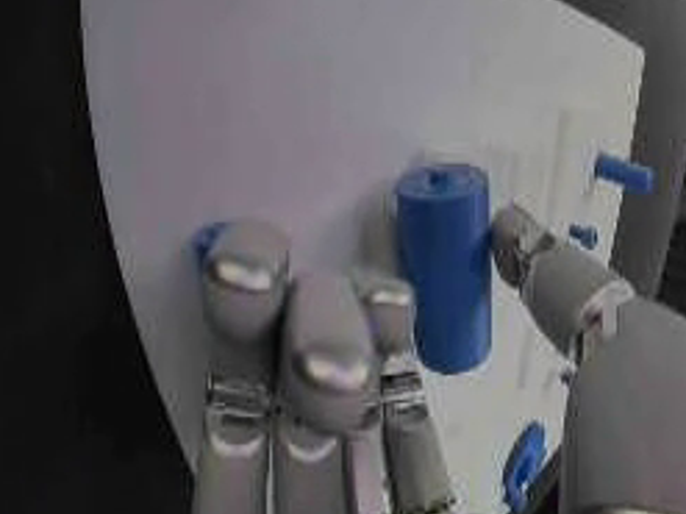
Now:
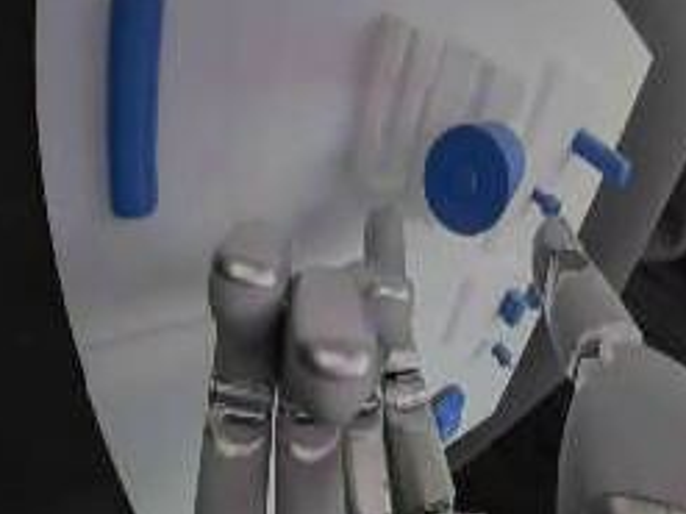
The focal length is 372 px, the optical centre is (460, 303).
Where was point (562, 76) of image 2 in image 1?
[571, 120]
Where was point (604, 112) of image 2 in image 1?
[613, 130]
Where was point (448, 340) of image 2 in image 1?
[523, 383]
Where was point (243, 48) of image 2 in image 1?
[308, 238]
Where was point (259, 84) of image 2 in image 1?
[328, 260]
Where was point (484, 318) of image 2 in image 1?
[548, 355]
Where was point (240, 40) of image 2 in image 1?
[303, 232]
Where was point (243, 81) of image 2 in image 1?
[314, 265]
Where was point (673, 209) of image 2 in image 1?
out of view
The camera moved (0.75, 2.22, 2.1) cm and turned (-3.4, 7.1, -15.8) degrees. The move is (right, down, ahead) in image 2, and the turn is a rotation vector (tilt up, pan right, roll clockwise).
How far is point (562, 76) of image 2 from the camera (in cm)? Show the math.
Same point in image 1: (571, 120)
Lens distortion: too large to triangulate
Depth by eye ≈ 20.8 cm
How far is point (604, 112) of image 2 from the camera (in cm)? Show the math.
Same point in image 1: (613, 130)
Lens distortion: too large to triangulate
Depth by eye ≈ 26.8 cm
